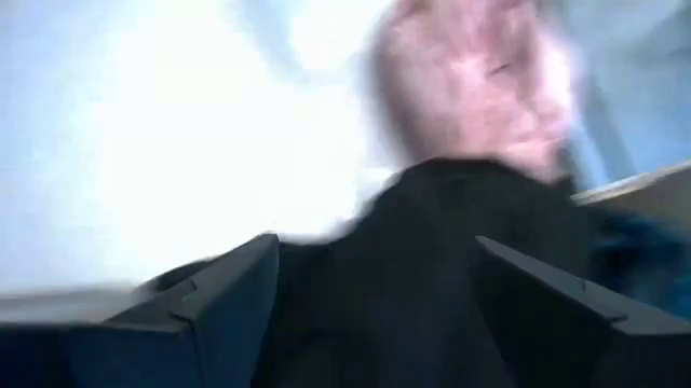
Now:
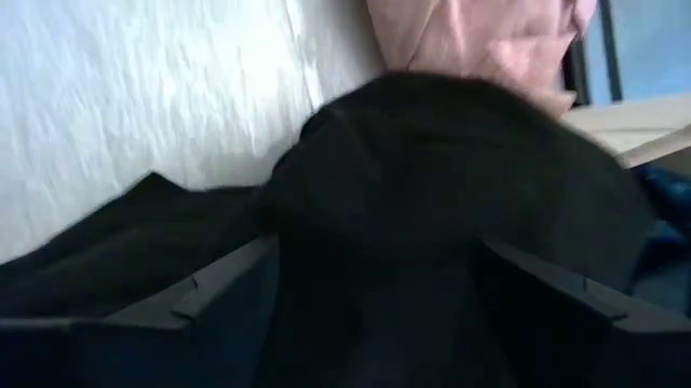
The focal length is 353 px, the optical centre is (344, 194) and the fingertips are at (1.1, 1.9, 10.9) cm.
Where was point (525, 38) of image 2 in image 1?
[525, 140]
